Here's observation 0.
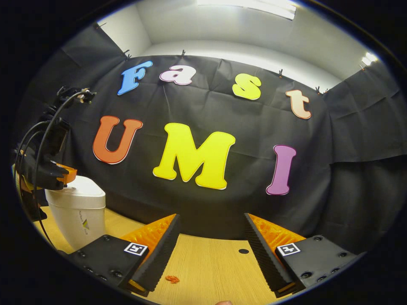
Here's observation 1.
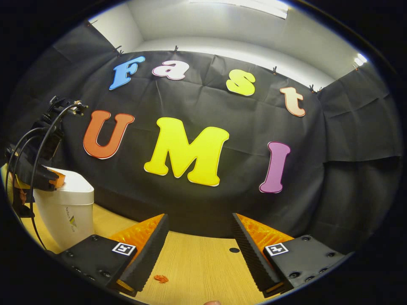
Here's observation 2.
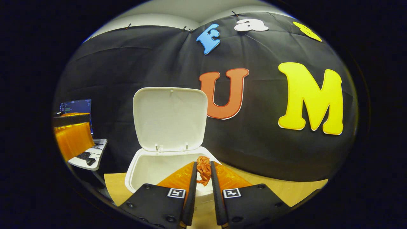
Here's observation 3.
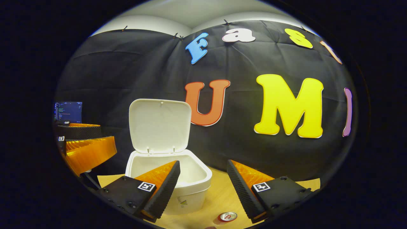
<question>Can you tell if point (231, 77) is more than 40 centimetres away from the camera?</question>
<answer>yes</answer>
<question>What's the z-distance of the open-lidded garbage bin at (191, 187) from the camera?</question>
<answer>17.5 centimetres</answer>
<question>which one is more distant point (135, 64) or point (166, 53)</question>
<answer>point (166, 53)</answer>
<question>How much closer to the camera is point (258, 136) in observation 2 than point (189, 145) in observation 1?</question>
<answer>25.2 centimetres</answer>
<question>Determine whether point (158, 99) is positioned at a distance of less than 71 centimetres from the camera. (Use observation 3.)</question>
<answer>yes</answer>
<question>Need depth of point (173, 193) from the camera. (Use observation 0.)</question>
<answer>62.5 centimetres</answer>
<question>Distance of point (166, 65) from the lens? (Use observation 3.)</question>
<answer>86.4 centimetres</answer>
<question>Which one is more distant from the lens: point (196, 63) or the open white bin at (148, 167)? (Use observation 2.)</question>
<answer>point (196, 63)</answer>
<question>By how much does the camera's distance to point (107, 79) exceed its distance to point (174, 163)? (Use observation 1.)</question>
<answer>10.9 centimetres</answer>
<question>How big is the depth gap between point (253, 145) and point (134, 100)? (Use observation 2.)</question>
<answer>20.3 centimetres</answer>
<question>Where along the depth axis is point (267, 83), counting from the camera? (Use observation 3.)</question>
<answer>40.3 centimetres</answer>
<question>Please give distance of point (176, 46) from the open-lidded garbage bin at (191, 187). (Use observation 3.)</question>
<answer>134.2 centimetres</answer>
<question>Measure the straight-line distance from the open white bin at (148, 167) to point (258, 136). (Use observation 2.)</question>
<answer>45.4 centimetres</answer>
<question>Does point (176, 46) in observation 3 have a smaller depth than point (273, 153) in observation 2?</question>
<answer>no</answer>
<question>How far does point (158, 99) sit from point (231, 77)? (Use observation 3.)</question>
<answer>42.7 centimetres</answer>
